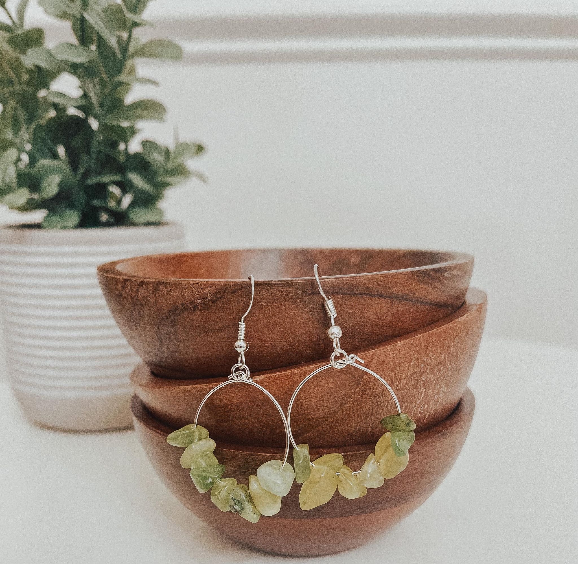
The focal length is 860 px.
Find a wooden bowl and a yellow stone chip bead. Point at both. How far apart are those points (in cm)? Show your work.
Wooden bowl: pixel (283, 307), depth ≈ 22.0 cm
Yellow stone chip bead: pixel (321, 482), depth ≈ 21.4 cm
Offset in the image plane ≈ 4.4 cm
Depth offset = 22.0 − 21.4 = 0.6 cm
Straight-line distance = √(offset in the image plane² + depth offset²) = √(4.4² + 0.6²) = 4.4 cm
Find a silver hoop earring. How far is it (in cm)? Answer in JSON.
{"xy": [210, 466], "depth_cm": 21.9}
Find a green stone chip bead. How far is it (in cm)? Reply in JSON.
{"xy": [187, 435], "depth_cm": 22.2}
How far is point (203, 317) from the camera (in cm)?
22.3
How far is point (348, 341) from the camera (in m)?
0.226
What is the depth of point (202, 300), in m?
0.222
